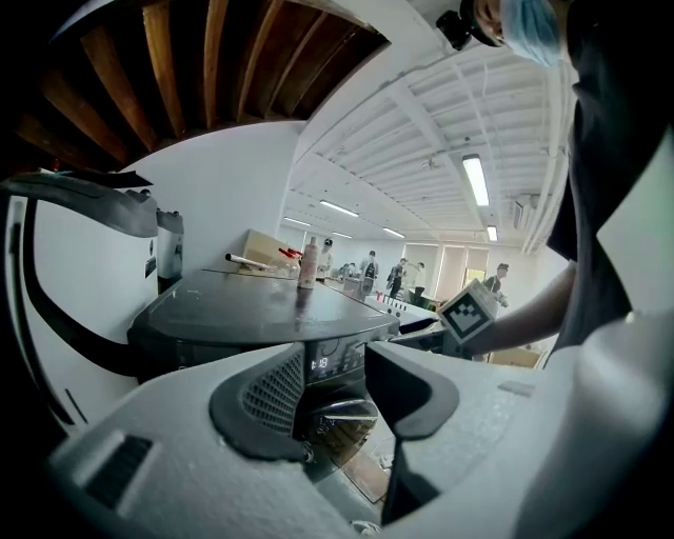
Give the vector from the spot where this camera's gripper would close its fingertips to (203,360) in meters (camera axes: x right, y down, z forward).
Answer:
(-0.200, 0.079, 0.058)

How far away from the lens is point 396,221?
4.749 m

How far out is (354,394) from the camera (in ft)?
1.092

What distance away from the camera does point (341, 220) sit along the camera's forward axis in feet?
17.122

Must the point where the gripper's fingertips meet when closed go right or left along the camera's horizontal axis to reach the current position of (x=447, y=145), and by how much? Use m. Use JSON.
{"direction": "right", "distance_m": 1.267}

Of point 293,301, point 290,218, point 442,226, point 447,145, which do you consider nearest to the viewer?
point 293,301

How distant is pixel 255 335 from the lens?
0.741 feet

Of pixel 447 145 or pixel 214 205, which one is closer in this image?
pixel 214 205

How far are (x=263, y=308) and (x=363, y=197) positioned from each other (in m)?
3.834

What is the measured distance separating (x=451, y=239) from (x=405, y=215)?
6.494ft

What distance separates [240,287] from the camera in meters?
0.453

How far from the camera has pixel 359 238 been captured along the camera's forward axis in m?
5.538

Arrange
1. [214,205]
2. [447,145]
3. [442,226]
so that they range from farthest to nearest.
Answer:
[442,226], [447,145], [214,205]

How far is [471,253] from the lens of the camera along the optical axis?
169.87 inches

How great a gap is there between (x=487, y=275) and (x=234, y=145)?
6453 millimetres

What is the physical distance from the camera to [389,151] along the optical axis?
1.947m

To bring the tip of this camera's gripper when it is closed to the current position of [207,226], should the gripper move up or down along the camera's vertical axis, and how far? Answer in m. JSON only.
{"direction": "up", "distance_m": 0.427}

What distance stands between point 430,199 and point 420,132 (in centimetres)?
182.6

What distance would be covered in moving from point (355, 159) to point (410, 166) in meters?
0.898

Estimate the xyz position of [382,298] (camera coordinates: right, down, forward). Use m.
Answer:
(0.970, 0.665, 3.378)

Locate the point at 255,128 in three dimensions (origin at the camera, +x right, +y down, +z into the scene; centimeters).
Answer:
(-83.0, -139.6, 117.9)

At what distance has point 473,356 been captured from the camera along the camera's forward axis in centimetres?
19.5

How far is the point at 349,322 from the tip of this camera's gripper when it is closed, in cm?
26.8

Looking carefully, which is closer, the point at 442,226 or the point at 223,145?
the point at 223,145

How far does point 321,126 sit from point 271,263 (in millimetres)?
1605

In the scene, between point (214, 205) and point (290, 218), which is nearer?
point (214, 205)

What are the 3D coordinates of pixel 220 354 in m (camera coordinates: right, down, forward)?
(-0.168, 0.123, 0.180)
